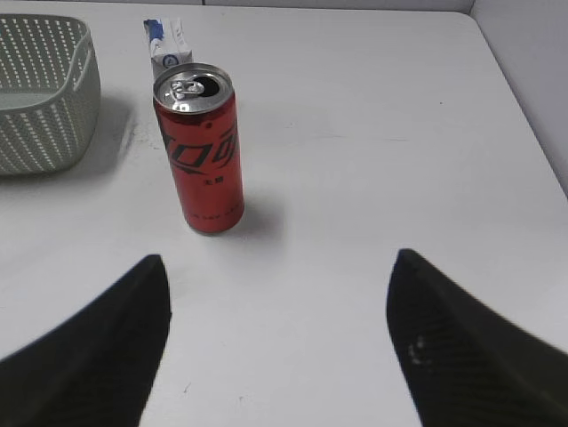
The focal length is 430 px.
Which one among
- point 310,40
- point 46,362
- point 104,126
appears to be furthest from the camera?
point 310,40

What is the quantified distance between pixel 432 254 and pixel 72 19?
16.33 inches

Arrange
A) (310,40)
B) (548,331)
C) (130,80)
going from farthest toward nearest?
(310,40), (130,80), (548,331)

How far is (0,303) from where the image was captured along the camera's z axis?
13.25 inches

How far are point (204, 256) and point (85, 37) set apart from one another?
23.7 centimetres

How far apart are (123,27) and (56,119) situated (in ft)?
1.002

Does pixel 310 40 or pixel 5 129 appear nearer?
pixel 5 129

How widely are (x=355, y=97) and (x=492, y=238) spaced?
0.227 metres

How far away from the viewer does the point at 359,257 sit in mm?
369

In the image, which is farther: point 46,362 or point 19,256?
point 19,256

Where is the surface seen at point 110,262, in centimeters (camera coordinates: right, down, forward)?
(-14.2, 4.0, 36.1)

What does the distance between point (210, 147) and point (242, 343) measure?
0.467 ft

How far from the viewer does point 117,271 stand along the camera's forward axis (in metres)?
0.356

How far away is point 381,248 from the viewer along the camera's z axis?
376 millimetres

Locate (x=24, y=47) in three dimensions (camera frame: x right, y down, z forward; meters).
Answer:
(-0.275, -0.176, 0.461)

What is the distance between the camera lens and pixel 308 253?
14.60 inches

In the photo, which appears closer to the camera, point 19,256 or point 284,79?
point 19,256

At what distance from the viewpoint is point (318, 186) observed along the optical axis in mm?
420

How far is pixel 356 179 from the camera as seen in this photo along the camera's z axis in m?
0.428

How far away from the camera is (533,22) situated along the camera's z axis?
1.646 feet

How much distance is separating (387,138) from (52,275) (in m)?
0.343

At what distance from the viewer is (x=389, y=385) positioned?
30.3cm

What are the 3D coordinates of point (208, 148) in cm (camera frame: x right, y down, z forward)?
(-5.2, -4.5, 29.9)
